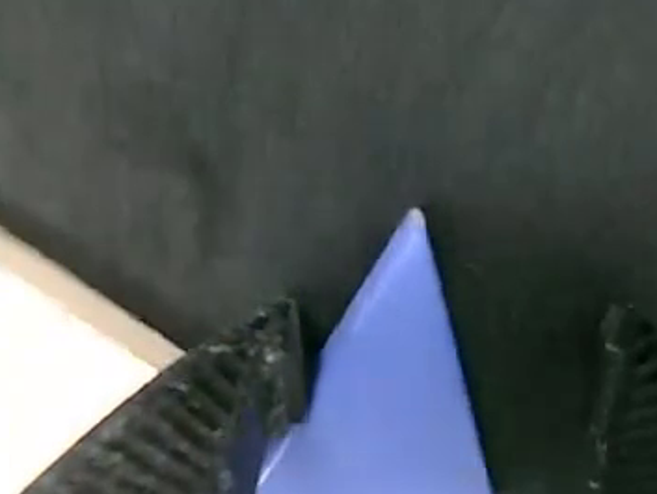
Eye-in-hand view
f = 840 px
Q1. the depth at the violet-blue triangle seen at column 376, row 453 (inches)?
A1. The depth is 4.9 in.

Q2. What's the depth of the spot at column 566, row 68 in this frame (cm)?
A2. Depth: 10.9 cm.

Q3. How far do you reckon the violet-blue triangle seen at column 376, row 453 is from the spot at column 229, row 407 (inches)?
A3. It's about 1.2 in.

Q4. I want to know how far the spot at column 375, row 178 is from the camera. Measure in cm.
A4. Its depth is about 11.6 cm.

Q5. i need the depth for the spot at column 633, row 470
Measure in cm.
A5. 9.2 cm, roughly.

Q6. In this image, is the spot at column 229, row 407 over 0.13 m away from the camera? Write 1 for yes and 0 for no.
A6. 0

